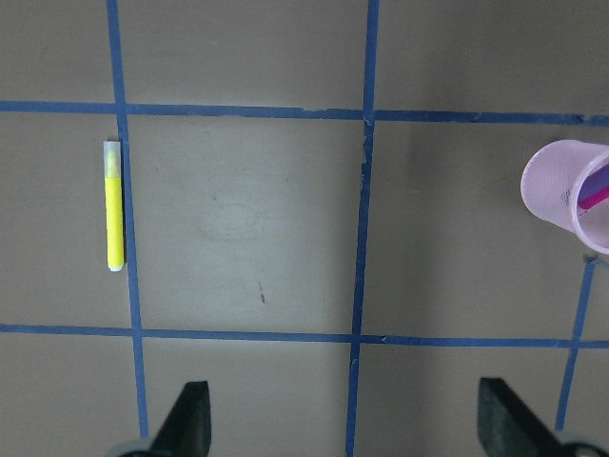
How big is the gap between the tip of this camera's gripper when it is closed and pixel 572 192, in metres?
0.29

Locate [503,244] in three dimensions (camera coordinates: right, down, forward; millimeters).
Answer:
(203, 14, 456)

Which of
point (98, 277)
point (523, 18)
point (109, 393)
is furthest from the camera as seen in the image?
point (109, 393)

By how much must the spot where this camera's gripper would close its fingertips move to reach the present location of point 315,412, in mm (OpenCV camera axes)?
(-3, 153, 350)

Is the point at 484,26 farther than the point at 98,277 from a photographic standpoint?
No

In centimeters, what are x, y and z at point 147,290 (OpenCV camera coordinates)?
(-17.1, 6.5, 47.4)

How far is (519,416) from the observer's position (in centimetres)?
11.9

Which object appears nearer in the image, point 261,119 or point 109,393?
point 261,119

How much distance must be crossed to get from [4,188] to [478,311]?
51.0 cm

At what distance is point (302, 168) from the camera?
439 mm

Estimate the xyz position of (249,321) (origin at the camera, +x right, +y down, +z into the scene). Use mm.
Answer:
(-63, 99, 482)

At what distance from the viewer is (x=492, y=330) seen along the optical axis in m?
0.48

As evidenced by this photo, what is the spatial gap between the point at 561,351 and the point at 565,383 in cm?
4.1

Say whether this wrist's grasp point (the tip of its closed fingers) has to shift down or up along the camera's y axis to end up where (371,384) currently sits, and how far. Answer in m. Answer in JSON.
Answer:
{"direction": "down", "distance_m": 0.117}

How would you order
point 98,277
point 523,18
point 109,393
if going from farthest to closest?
point 109,393 > point 98,277 > point 523,18

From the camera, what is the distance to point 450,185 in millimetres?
441

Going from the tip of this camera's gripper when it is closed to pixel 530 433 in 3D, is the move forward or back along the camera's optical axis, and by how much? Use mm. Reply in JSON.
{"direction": "back", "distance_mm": 49}

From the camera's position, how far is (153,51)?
1.356 feet

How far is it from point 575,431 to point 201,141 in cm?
53.4

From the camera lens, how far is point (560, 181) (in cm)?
37.0

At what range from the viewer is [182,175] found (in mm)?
442

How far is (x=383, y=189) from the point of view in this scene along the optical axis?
1.455 ft

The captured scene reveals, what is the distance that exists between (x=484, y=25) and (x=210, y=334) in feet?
1.36

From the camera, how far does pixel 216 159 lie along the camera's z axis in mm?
438

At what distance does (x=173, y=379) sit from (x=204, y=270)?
13.7 cm

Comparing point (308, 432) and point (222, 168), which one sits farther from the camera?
point (308, 432)

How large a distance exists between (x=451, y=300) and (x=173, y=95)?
1.155 feet
